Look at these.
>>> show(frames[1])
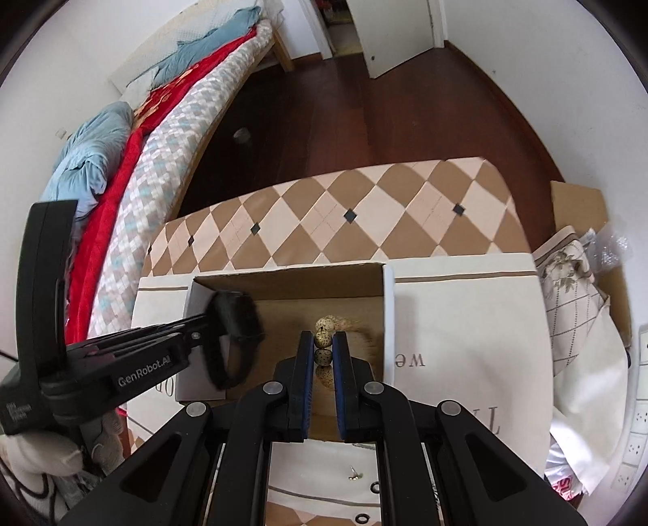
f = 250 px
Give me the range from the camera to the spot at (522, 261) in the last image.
~19.5 cm
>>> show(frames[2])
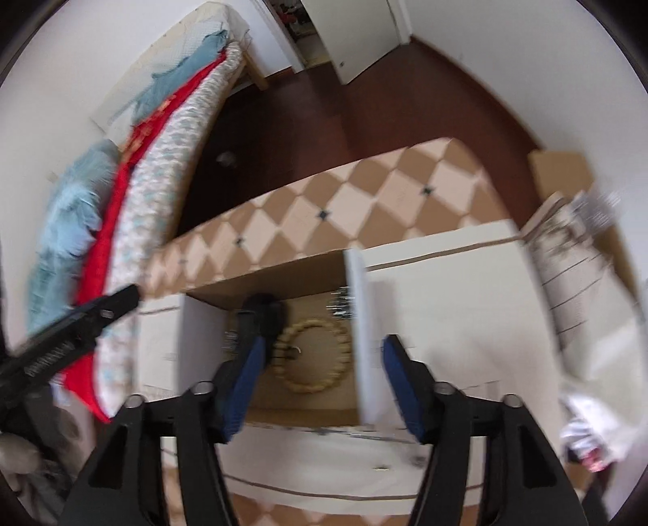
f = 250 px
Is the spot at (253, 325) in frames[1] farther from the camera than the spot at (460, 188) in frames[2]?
no
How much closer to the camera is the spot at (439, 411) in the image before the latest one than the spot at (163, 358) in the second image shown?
24.6 cm
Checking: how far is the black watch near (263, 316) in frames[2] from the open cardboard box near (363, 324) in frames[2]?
~10.5 cm
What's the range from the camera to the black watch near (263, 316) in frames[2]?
~22.1 cm
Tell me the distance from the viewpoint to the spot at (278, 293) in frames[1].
~24.0 cm
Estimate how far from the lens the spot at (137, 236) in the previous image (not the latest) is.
~42.5 cm
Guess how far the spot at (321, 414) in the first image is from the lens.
~20.5 cm
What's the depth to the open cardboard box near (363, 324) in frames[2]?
~15.2 cm
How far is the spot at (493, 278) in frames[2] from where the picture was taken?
~19.1 cm
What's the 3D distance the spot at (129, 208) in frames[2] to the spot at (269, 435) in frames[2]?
~65.2 cm
